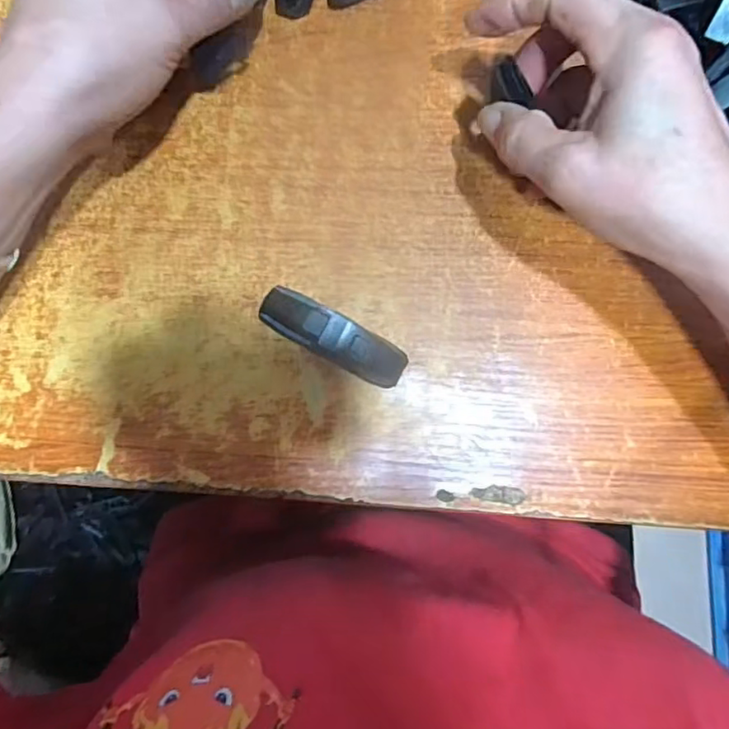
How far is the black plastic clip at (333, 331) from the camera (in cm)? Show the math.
Opposite edges: (263, 299), (402, 375)
Physical size ≈ 7.6 cm
Apparent size = √((402 − 263)² + (375 − 299)²) = 158 px
Focal length ≈ 590 px
Distance = focal length × physical size ÷ apparent size = 590 × 7.6 ÷ 158 = 28.4 cm
